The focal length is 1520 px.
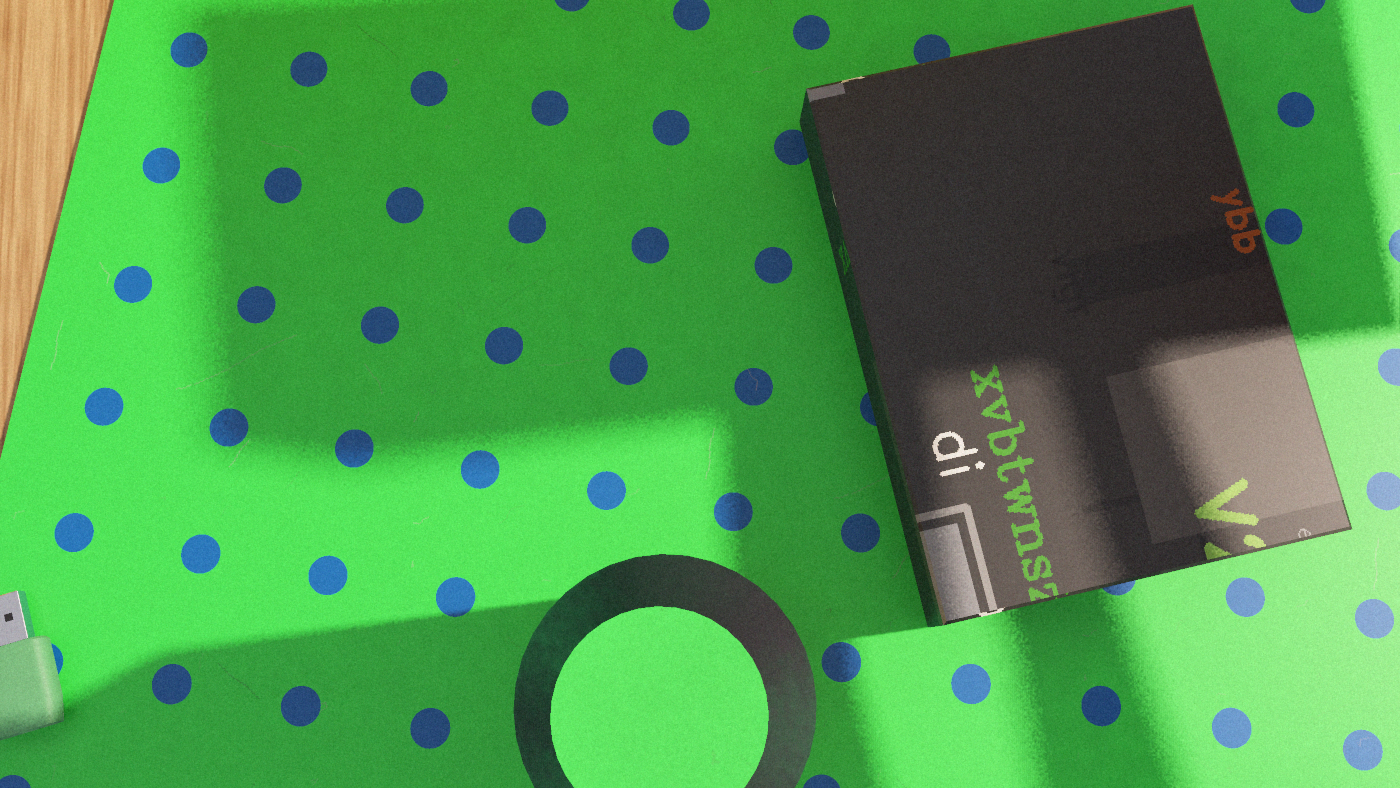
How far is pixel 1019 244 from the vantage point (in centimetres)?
35.9

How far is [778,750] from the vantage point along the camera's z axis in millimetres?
240

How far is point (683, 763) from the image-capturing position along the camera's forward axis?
0.208m

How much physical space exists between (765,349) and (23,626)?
0.622 ft

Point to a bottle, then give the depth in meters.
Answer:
[665,683], 0.209 meters

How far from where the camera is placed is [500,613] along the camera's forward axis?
367mm

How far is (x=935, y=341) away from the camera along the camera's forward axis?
1.163 ft

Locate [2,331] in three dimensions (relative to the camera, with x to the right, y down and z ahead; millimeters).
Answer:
(-175, -16, 381)

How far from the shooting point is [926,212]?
0.360 m

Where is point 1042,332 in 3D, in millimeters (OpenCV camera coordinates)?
(80, -14, 355)

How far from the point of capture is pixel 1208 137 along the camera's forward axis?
0.363 metres

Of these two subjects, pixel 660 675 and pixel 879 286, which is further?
pixel 879 286

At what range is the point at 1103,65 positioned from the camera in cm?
36.6

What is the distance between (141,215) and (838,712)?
8.40 inches

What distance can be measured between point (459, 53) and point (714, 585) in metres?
0.197

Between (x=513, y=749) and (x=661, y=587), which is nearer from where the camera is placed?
(x=661, y=587)

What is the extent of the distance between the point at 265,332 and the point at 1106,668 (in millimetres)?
222
